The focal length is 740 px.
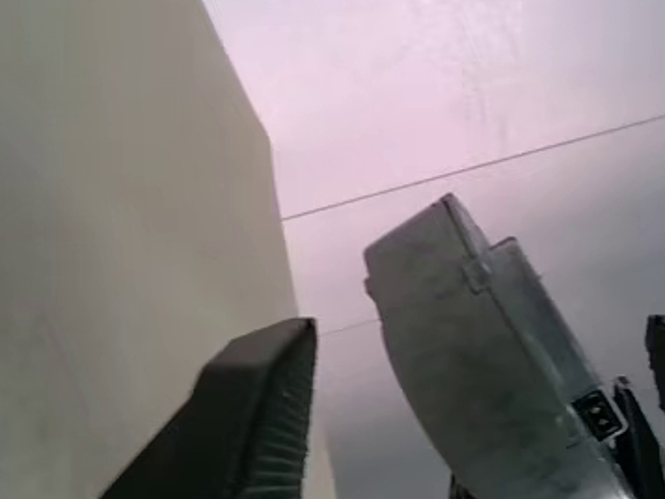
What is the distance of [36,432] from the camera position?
0.208 metres

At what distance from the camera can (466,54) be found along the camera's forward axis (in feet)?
2.708

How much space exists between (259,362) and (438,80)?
2.648 ft

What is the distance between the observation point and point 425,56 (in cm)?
82.5

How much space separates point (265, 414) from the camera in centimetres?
7.5

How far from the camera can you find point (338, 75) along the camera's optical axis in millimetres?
837

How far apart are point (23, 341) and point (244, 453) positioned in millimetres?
167

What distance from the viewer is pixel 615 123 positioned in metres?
0.917

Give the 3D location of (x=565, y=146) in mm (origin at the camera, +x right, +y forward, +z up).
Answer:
(303, 942, 135)

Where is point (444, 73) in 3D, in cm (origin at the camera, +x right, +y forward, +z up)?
(12.9, 84.4, 20.2)

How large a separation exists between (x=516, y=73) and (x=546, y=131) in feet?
0.356

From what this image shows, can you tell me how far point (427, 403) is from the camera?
0.359 feet

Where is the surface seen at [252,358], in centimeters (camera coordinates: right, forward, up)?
(-0.9, 8.4, -1.2)

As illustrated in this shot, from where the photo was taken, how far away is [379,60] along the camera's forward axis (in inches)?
32.50

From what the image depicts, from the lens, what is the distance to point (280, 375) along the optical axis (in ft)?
0.270
